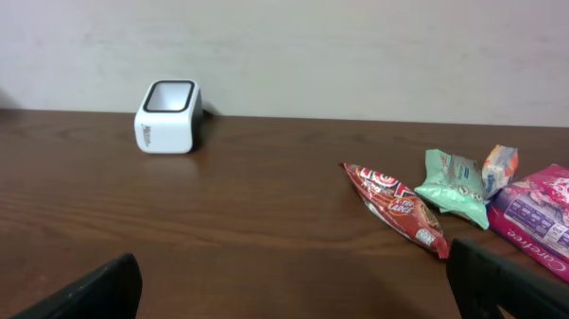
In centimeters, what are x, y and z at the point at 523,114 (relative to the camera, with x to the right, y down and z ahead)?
(45.2, -8.5, 57.5)

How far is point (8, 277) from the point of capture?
0.288 m

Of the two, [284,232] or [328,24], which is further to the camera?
[328,24]

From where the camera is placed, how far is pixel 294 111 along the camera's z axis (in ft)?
1.994

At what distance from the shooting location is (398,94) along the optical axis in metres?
0.574

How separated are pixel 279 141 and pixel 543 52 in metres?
0.474

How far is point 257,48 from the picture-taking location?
21.76 inches

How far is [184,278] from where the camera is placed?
0.940ft

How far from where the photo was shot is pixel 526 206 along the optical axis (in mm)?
306

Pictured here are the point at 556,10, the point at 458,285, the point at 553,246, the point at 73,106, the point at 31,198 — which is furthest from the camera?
the point at 73,106

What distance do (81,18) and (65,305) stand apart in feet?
2.139

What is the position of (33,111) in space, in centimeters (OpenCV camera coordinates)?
(-53.1, -10.1, 64.4)

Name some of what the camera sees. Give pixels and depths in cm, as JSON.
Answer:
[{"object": "pale wall", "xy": [364, 41], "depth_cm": 53.2}]

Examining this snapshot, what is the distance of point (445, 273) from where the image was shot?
0.091 meters

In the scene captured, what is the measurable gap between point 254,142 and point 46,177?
308mm

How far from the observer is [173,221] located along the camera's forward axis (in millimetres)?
355

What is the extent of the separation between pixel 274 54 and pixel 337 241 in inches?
14.43

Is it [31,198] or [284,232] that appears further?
[31,198]
